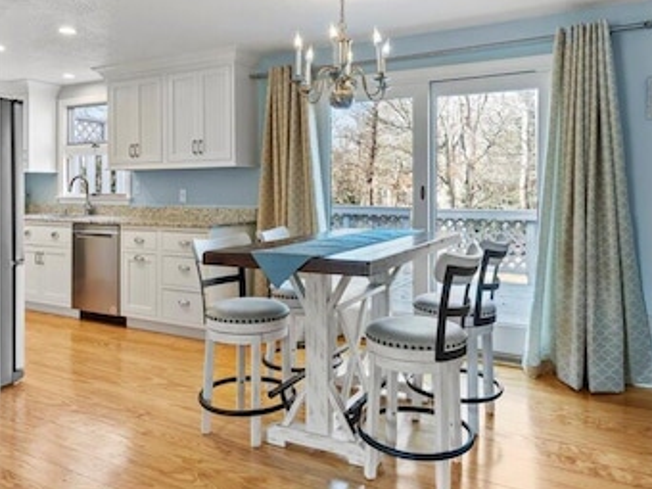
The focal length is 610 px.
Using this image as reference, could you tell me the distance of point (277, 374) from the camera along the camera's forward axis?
13.2 ft

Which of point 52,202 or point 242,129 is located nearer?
point 242,129

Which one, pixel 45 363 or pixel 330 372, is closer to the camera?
pixel 330 372

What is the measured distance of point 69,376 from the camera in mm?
4014

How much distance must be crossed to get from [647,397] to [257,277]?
2.86m

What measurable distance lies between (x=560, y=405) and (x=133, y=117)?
420cm

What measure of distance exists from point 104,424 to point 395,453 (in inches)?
62.6

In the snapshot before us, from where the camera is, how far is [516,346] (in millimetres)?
4375

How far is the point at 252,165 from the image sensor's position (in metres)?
5.24

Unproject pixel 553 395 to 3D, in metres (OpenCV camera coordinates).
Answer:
(1.32, 0.87, 3.72)

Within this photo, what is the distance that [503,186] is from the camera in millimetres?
4371

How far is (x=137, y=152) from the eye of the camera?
18.2ft

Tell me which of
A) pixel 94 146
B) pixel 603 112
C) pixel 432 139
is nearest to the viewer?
pixel 603 112

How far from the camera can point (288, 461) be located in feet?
9.24

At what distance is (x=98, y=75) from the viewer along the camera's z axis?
599cm

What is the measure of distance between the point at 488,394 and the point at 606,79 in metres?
2.00

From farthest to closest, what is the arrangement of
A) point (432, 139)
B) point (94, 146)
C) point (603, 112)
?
point (94, 146), point (432, 139), point (603, 112)

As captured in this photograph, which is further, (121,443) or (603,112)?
(603,112)

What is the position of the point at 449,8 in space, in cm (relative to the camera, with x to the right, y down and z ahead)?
(78, -150, 378)

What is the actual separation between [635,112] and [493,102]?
0.92m

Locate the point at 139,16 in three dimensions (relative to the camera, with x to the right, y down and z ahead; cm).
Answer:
(-124, -151, 388)

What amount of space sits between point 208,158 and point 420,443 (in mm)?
3120

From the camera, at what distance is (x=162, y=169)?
563 centimetres
